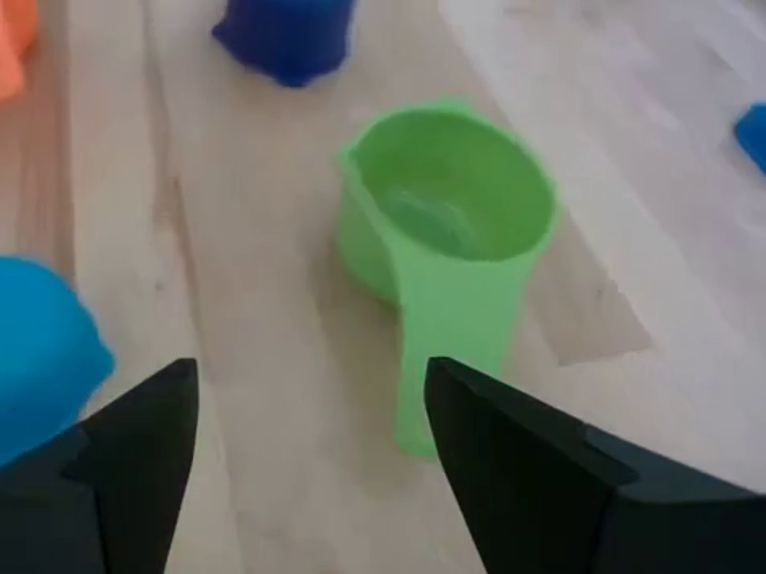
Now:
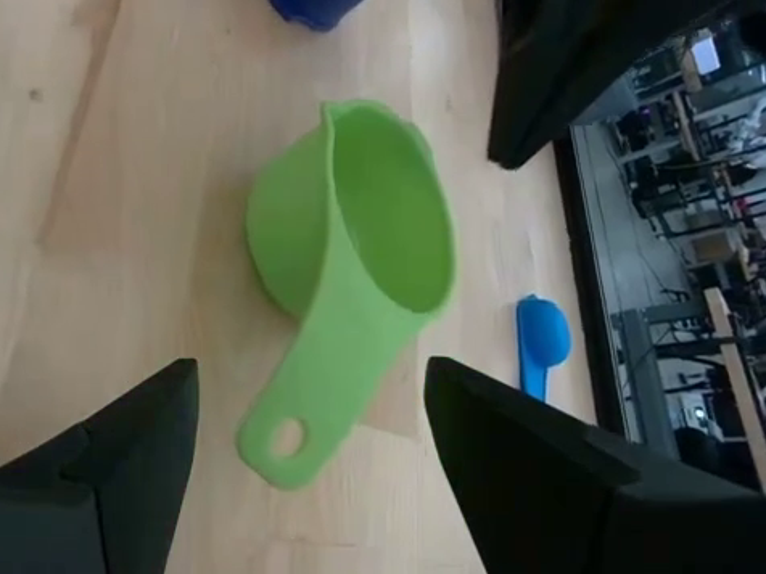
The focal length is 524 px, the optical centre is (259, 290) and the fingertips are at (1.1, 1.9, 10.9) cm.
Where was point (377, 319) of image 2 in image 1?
[475, 282]
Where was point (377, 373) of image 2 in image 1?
[505, 326]
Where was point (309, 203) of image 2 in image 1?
[369, 231]
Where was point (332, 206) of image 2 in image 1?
[383, 230]
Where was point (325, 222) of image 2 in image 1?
[383, 244]
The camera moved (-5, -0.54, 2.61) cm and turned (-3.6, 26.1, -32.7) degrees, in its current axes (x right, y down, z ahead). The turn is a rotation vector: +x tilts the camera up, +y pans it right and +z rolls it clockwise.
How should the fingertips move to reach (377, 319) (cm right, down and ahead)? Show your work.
In image 1: (475, 282)
Lens distortion: small
Without the rotation = (475, 282) rotated by (3.6, -26.1, 32.7) degrees = (218, 297)
Shift in x = 218 - 377 = -159 px
Pixels from centre = 218 - 259 = -41 px
Depth = (focal length * move right - pixels from centre * move ahead) / shift = (524 * (-5) - (-41) * 2.61) / (-159) = (-2620 - (-107.01)) / (-159) = -2512.99 / (-159) = 15.8 cm
Right of the camera = (x - centre x) * depth / focal length = (377 - 259) * 15.8 / 524 = 3.6 cm
Down from the camera = (y - centre y) * depth / focal length = (319 - 290) * 15.8 / 524 = 0.9 cm
Offset = (right, down, depth) - fingertips = (3.6, 0.9, 15.8) - (1.1, 1.9, 10.9) = (2.5, -1.0, 4.9) cm
Between the fingers? no
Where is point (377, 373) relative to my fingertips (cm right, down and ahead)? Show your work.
In image 1: (505, 326)
Lens distortion: small
Without the rotation = (505, 326) rotated by (3.6, -26.1, 32.7) degrees = (218, 345)
Shift in x = 218 - 377 = -159 px
Pixels from centre = 218 - 259 = -41 px
Depth = (focal length * move right - pixels from centre * move ahead) / shift = (524 * (-5) - (-41) * 2.61) / (-159) = (-2620 - (-107.01)) / (-159) = -2512.99 / (-159) = 15.8 cm
Right of the camera = (x - centre x) * depth / focal length = (377 - 259) * 15.8 / 524 = 3.6 cm
Down from the camera = (y - centre y) * depth / focal length = (373 - 290) * 15.8 / 524 = 2.5 cm
Offset = (right, down, depth) - fingertips = (3.6, 2.5, 15.8) - (1.1, 1.9, 10.9) = (2.5, 0.6, 4.9) cm
Between the fingers? no
